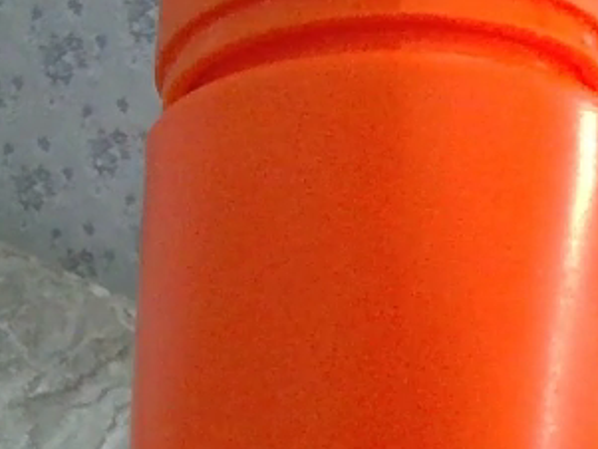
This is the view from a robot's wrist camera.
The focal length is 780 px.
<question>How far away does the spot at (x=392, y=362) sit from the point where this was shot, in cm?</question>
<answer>The spot at (x=392, y=362) sits about 5.8 centimeters away.</answer>
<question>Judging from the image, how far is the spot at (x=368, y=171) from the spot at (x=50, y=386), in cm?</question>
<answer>It's about 57.4 centimeters.</answer>
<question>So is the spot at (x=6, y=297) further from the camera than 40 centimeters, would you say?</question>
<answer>Yes</answer>
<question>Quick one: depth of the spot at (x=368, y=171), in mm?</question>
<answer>It's about 61 millimeters away.</answer>
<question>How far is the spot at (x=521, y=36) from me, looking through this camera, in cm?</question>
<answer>About 6.7 centimeters.</answer>
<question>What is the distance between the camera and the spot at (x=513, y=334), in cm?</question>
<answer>Close to 5.9 centimeters.</answer>
